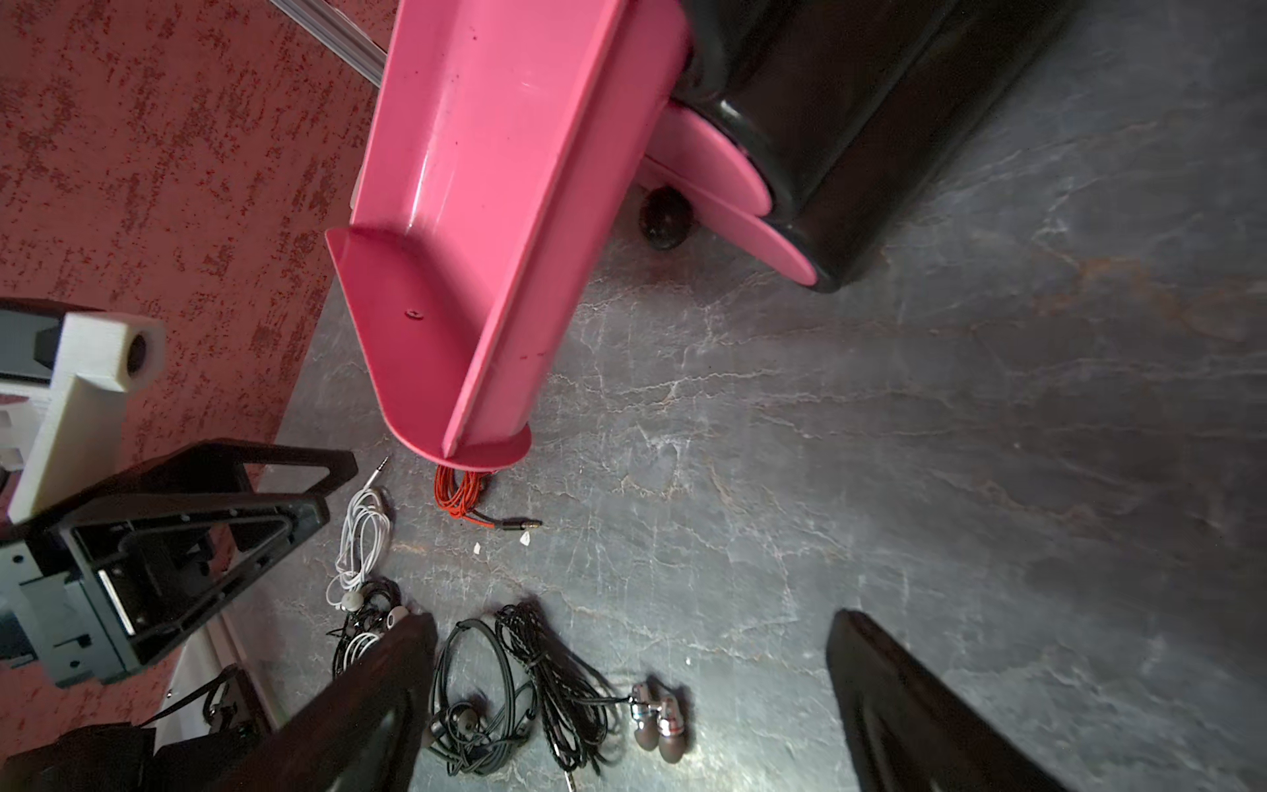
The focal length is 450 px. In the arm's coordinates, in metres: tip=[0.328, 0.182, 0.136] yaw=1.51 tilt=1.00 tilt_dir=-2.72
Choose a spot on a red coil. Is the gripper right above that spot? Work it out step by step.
Red coil: pixel (462, 496)
Spot straight below the gripper: (799, 610)
Offset right in the image ~ -0.209 m
Offset up in the image ~ 0.058 m
Image right, in the arm's axes = (cos(yaw), sin(yaw)) = (cos(1.51), sin(1.51)) = (0.061, 0.998)
Image up, in the arm's axes = (-sin(yaw), cos(yaw)) = (-0.998, 0.061)
Move = offset right * image right + offset up * image up = -0.209 * (0.061, 0.998) + 0.058 * (-0.998, 0.061) = (-0.071, -0.205) m
New position = tip + move = (0.328, 0.182) + (-0.071, -0.205) = (0.257, -0.023) m
Length of the move = sqrt((-0.071)**2 + (-0.205)**2) = 0.217 m
Lined up (within 0.02 m)? 0.217 >= 0.02, so no
